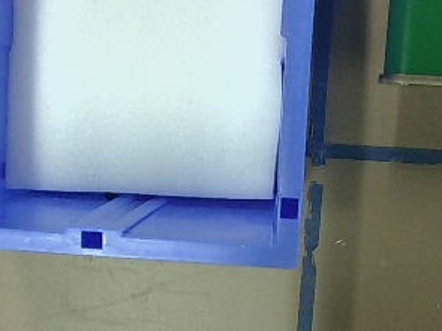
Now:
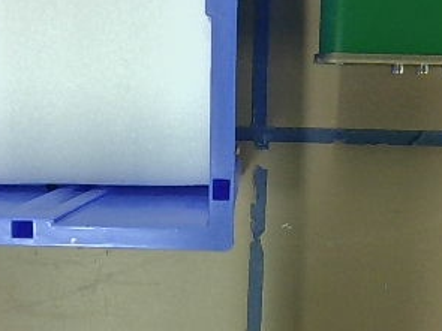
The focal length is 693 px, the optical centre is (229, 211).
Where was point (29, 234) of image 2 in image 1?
[98, 245]
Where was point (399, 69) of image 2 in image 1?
out of view
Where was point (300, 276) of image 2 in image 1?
[352, 292]
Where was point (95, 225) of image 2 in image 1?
[162, 238]
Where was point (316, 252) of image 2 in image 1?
[369, 269]
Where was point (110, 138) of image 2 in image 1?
[170, 150]
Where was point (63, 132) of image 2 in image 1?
[125, 142]
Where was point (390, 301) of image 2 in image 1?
[441, 322]
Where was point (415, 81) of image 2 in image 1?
out of view
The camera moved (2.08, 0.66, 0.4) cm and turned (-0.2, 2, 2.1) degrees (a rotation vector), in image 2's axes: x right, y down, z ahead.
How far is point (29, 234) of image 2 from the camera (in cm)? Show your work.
Same point in image 1: (98, 245)
Lens distortion: small
Corrected for the turn = (98, 245) rotated by (0.2, -2, -2.1) degrees = (74, 248)
Shift in x = 74 - 29 = 45 px
Pixels from centre = 74 - 229 = -155 px
Depth = (focal length * move right - pixels from centre * move ahead) / shift = (693 * 2.08 - (-155) * 0.4) / 45 = (1441.44 - (-62)) / 45 = 1503.44 / 45 = 33.4 cm
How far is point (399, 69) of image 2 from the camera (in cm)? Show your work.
Same point in image 1: out of view, so can't triangulate
Depth by eye ≈ 39.1 cm
